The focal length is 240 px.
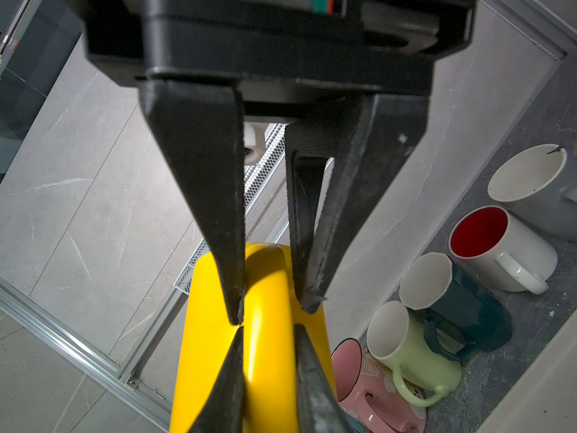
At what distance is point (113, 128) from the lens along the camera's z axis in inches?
21.90

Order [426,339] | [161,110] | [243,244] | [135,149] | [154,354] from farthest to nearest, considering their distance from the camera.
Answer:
1. [154,354]
2. [135,149]
3. [426,339]
4. [243,244]
5. [161,110]

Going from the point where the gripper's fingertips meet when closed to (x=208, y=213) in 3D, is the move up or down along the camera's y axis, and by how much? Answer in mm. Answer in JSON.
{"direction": "up", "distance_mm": 47}

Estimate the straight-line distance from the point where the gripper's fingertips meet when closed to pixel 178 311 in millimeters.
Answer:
609

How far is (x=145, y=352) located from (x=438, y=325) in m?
0.657

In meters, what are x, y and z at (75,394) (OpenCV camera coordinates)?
(-0.490, 0.382, 0.542)

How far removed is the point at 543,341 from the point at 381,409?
200 millimetres

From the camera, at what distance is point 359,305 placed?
24.37 inches

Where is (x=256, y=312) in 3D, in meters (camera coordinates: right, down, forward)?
(-0.010, 0.028, 0.077)

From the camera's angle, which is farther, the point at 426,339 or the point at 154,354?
the point at 154,354

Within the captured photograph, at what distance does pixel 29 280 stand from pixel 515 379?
0.978 meters

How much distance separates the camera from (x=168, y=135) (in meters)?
0.050

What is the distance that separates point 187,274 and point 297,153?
20.38 inches

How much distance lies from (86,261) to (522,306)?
854 mm

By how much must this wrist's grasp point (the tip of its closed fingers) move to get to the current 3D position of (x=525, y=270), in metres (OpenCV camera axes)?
(0.277, 0.010, 0.203)

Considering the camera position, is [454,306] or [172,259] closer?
[454,306]

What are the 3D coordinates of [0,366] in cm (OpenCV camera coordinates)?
(-61.5, 30.0, 49.2)

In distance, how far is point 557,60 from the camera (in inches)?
22.30

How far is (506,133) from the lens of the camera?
1.858 ft

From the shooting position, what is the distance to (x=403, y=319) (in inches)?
15.07

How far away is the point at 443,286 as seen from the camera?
354mm

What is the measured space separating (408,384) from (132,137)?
27.63 inches

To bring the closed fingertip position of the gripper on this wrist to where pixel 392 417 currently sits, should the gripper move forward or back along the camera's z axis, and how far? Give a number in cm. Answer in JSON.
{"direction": "forward", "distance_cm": 24.3}

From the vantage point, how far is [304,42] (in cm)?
5.2

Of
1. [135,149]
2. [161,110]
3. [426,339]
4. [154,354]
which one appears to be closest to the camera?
[161,110]

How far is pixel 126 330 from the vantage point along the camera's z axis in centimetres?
61.1

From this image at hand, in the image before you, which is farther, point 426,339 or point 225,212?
point 426,339
